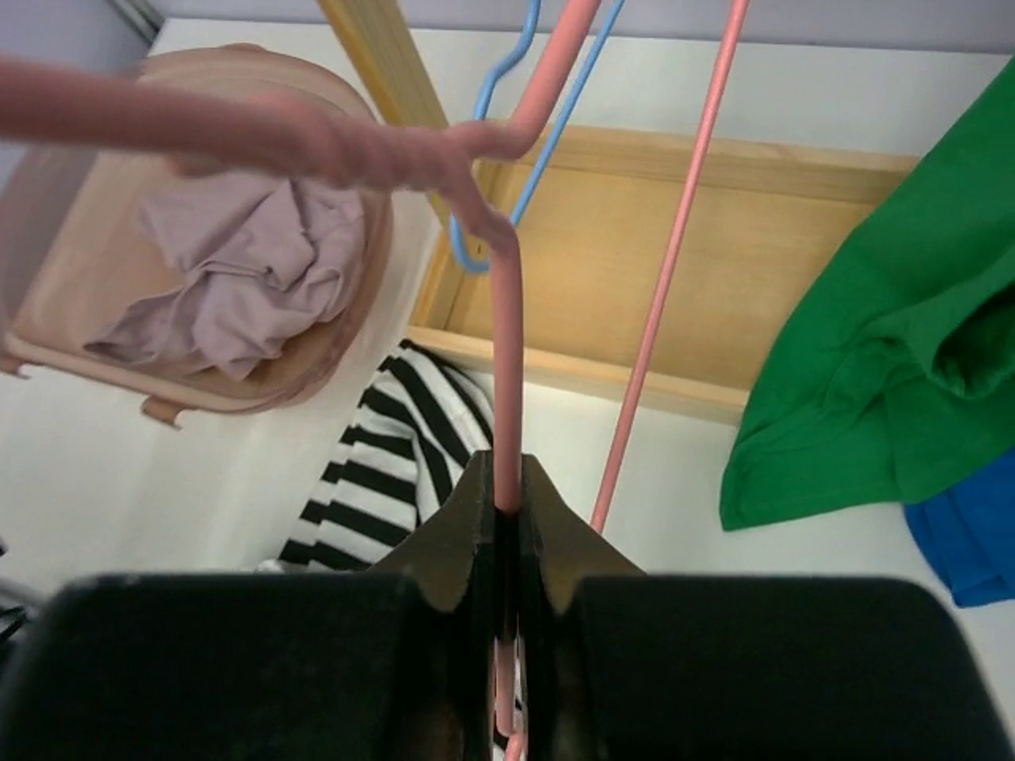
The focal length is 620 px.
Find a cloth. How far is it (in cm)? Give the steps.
Location: (963, 527)
Edges: (960, 482), (960, 606)
Apparent size = 606 - 482 = 124 px
Real size ~ 8.9 cm
Distance = focal length * real size / apparent size = 620 * 8.9 / 124 = 44.5 cm
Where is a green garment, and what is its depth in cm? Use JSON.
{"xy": [882, 403], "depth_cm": 43.7}
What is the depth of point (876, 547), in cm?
46.3
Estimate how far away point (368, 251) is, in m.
0.590
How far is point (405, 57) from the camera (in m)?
0.390
